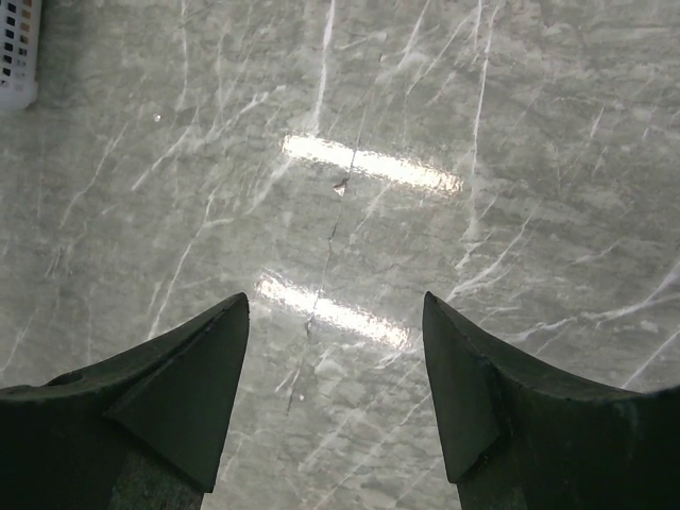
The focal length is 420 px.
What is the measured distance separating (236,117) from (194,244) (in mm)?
108

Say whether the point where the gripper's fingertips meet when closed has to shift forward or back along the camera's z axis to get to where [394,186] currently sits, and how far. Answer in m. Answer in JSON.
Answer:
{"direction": "forward", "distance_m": 0.128}

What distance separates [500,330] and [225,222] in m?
0.216

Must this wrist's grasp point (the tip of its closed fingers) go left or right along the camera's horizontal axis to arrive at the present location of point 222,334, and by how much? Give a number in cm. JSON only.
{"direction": "left", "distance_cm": 3.1}

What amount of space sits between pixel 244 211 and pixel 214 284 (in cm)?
6.6

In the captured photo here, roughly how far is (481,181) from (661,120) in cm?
9.6

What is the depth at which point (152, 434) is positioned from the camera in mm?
78

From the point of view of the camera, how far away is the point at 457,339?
101 millimetres

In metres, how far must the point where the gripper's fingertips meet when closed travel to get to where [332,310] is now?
0.154

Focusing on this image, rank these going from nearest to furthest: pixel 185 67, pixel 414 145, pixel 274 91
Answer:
pixel 414 145 < pixel 274 91 < pixel 185 67

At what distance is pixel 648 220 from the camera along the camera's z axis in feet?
0.742

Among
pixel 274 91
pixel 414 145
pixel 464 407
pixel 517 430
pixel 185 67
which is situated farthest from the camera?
pixel 185 67

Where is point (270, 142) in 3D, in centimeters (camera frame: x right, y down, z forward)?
(-5.8, -8.1, 30.9)

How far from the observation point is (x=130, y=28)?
349mm

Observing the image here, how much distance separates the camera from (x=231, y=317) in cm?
12.8

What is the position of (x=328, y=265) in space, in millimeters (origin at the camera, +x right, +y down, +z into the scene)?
(-14, 9, 299)

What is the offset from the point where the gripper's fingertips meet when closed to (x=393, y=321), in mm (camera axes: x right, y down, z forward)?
(36, 28, 136)

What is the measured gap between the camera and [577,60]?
0.232 meters

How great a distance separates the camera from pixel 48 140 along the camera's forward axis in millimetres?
397

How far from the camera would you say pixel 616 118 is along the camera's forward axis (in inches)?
8.97

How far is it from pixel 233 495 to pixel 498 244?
0.977 ft

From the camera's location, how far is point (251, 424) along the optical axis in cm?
33.6

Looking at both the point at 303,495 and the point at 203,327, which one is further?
the point at 303,495

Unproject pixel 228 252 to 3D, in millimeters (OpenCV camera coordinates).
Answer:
(-95, -1, 330)

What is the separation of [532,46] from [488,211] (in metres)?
0.098

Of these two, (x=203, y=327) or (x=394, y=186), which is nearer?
(x=203, y=327)
